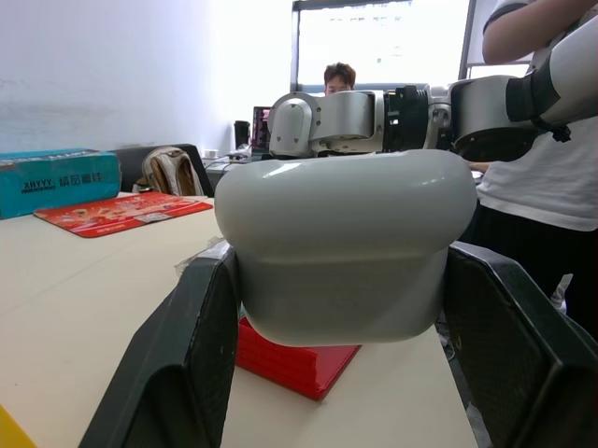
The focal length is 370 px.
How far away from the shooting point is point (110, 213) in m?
0.71

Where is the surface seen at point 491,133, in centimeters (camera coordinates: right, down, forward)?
(16.8, -8.1, 30.9)

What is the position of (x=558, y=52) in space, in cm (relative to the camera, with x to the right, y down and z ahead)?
(19.7, -13.1, 26.8)

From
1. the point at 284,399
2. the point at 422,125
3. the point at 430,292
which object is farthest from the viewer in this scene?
the point at 422,125

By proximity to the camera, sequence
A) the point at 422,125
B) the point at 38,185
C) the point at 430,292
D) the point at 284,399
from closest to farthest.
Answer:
the point at 430,292 → the point at 284,399 → the point at 422,125 → the point at 38,185

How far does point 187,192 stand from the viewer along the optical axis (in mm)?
1312

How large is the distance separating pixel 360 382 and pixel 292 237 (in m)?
0.23

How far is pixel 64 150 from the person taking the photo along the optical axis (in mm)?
847

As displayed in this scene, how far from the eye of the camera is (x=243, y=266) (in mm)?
90

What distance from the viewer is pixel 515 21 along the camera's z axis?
66.1 cm

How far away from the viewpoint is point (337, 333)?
3.64 inches

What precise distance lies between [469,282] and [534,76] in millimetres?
293

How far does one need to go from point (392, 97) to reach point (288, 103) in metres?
0.10

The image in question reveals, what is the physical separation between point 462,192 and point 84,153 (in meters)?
0.91

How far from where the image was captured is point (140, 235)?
594 mm

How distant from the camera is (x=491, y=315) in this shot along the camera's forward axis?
0.231 feet

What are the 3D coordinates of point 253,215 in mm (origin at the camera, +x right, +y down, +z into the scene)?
(-8, -3, 77)

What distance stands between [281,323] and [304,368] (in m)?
0.16

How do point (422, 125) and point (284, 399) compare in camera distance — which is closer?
point (284, 399)

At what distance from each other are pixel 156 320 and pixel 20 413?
25.6cm

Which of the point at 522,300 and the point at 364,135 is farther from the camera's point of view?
the point at 364,135

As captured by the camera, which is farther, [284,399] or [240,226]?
[284,399]

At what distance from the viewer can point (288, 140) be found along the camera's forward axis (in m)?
0.36
